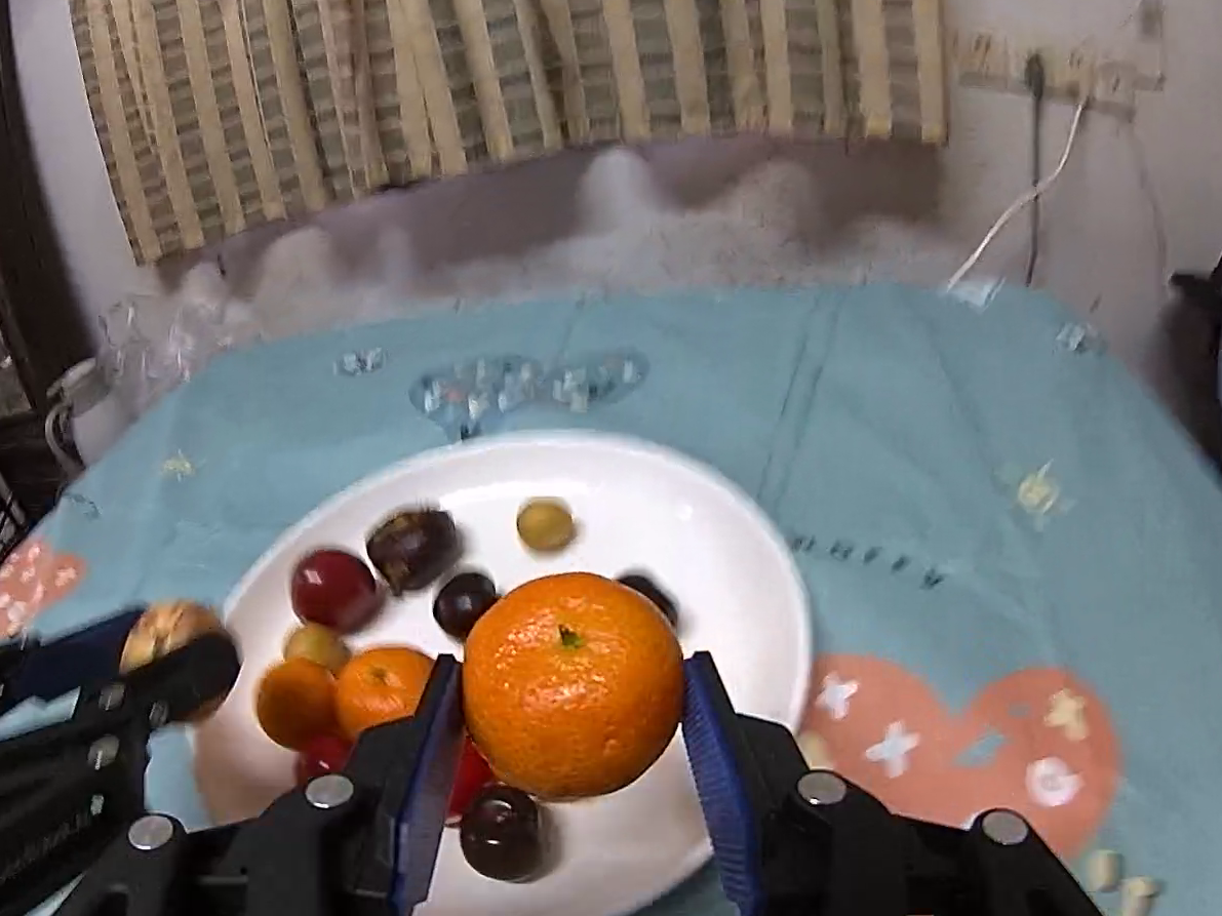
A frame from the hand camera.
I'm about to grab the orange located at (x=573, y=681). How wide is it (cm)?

To fit around the orange located at (x=573, y=681), the fingers should spread 3.9 cm.

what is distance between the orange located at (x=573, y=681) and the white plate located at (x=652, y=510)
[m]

The orange located at (x=573, y=681) and the white plate located at (x=652, y=510) are 0.196 m apart.

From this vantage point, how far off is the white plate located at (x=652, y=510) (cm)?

The camera is separated from the white plate located at (x=652, y=510) by 29.3 cm.

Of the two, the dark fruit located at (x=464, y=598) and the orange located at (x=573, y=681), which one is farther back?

Between the orange located at (x=573, y=681) and the dark fruit located at (x=464, y=598), the one that lies farther from the camera is the dark fruit.

